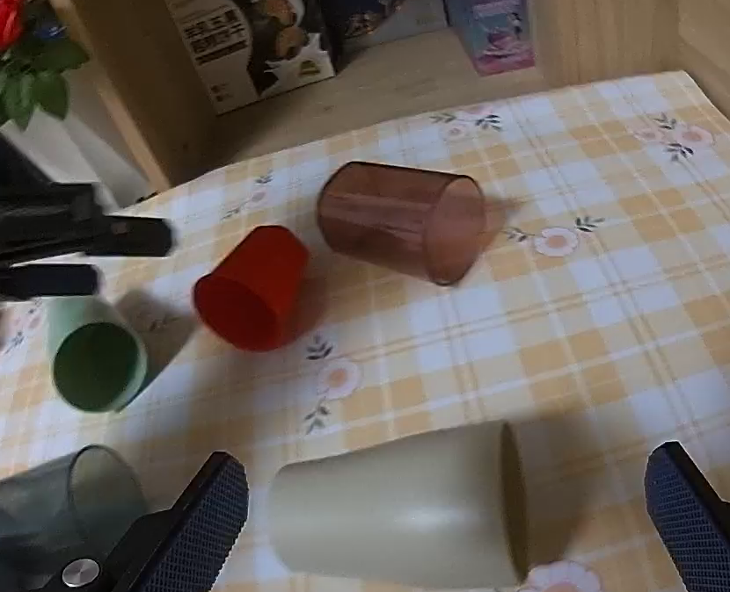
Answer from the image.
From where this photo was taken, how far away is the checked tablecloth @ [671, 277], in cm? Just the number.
29.8
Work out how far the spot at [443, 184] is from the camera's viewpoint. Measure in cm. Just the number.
30.9
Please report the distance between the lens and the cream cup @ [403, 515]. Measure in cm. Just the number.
19.0
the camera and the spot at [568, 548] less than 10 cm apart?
no
